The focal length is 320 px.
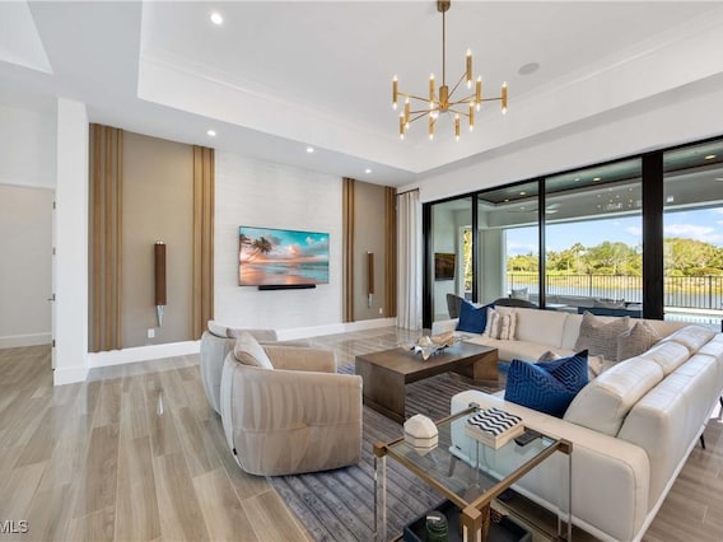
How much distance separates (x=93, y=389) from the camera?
3.17m

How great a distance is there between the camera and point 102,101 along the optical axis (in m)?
3.44

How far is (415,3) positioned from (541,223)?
3621 millimetres

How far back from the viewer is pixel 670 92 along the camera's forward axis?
11.3 feet

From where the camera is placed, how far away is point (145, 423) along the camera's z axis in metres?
2.52

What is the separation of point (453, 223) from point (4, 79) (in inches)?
262

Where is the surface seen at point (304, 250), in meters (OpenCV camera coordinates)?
(-1.04, -0.38, 5.75)

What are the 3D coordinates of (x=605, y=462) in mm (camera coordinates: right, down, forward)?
(953, 752, 1305)

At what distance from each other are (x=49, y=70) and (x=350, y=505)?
452 centimetres

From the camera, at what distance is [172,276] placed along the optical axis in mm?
4494

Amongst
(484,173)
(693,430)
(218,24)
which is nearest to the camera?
(693,430)

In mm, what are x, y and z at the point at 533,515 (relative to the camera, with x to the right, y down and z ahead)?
(865, 1237, 1661)

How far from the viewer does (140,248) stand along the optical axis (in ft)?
13.9

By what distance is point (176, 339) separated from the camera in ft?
14.8

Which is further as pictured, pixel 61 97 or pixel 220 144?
pixel 220 144

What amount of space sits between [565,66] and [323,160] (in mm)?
3406

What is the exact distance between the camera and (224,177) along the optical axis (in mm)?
4946

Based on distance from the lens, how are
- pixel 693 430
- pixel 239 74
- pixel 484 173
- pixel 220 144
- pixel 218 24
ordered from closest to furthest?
pixel 693 430
pixel 218 24
pixel 239 74
pixel 220 144
pixel 484 173

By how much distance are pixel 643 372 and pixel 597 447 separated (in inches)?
23.5

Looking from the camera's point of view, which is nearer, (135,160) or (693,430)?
(693,430)

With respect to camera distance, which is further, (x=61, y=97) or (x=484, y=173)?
(x=484, y=173)

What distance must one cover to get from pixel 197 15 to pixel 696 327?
5.19 metres

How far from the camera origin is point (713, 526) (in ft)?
5.39
